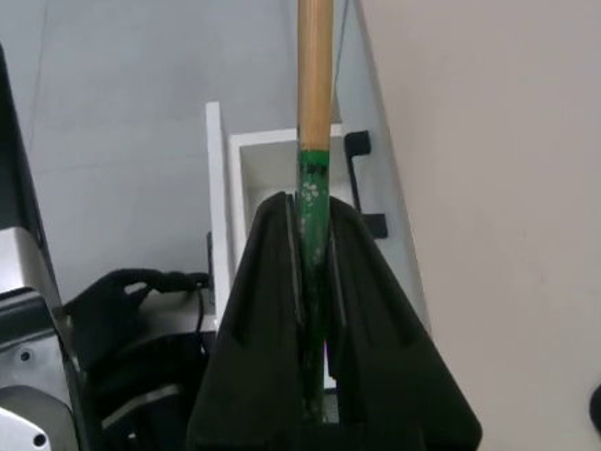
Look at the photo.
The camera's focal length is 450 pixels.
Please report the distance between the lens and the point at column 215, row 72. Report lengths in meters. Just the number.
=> 1.198
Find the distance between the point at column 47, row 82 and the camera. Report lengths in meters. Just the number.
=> 1.252
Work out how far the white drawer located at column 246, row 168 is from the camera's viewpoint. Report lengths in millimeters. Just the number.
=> 598
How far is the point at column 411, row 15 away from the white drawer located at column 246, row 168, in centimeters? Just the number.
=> 34.9
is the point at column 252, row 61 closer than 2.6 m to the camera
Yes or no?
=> yes
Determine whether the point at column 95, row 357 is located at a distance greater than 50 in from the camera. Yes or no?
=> no
